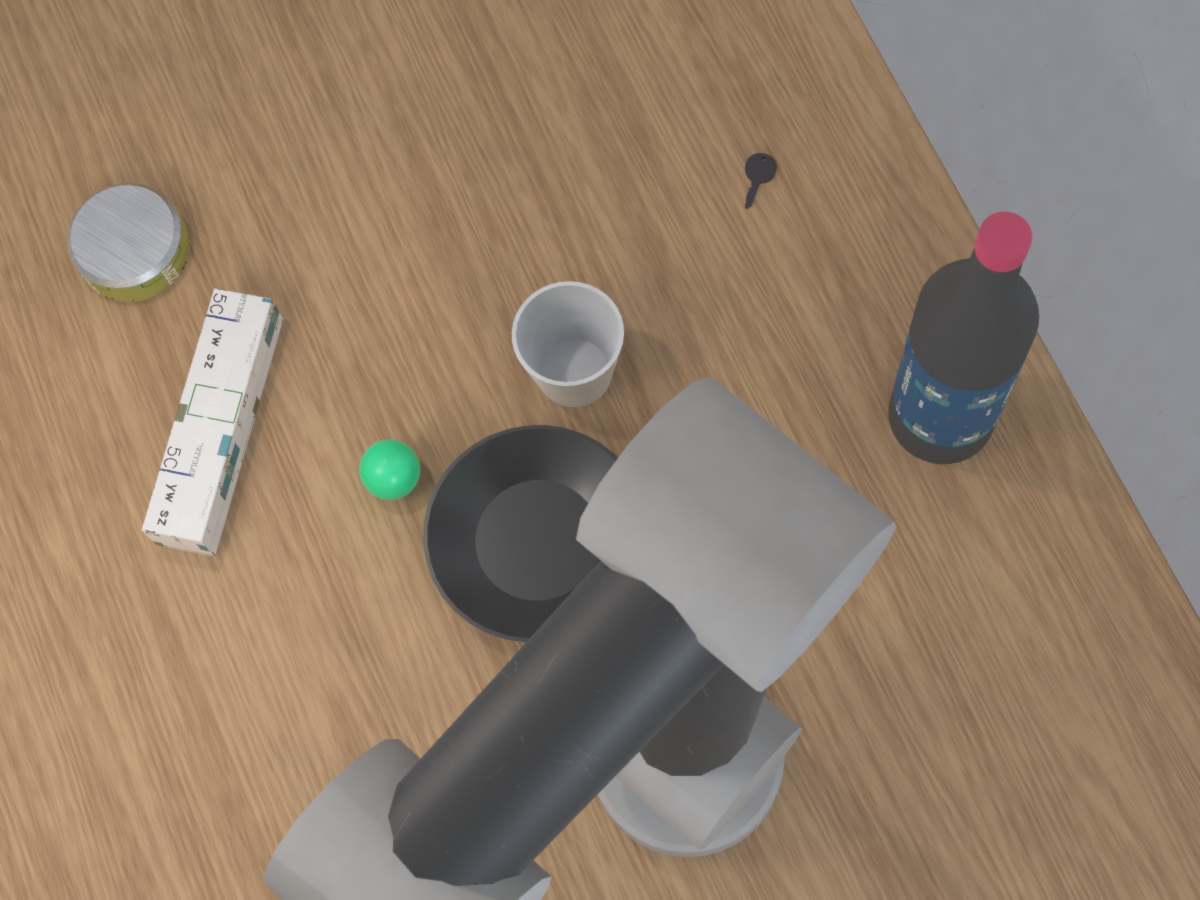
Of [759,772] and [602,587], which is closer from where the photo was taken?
[602,587]

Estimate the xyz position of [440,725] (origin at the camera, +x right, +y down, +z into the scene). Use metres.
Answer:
(-0.110, 0.189, 1.304)

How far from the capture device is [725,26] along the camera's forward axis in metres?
1.465

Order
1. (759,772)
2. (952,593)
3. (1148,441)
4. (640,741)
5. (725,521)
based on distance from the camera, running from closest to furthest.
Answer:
(725,521), (640,741), (759,772), (952,593), (1148,441)

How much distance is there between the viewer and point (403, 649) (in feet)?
4.337

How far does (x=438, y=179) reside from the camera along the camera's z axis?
143.6 centimetres

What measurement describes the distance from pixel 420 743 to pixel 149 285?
15.53 inches

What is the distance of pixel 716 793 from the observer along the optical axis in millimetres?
1126

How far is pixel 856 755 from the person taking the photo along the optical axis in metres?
1.283

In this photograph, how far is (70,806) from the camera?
1299 mm

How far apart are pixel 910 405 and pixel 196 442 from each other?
0.497 meters

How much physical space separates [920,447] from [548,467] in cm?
26.2

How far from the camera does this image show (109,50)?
148.6 cm

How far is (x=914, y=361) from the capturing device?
1.218m

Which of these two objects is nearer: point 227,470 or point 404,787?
point 404,787

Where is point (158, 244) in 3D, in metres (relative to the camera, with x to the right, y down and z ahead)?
(-0.324, -0.151, 1.392)

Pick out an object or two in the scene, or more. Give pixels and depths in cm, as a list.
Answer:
- ball (389,469): 132.0 cm
- key (758,173): 142.0 cm

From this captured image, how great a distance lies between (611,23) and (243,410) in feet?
1.371
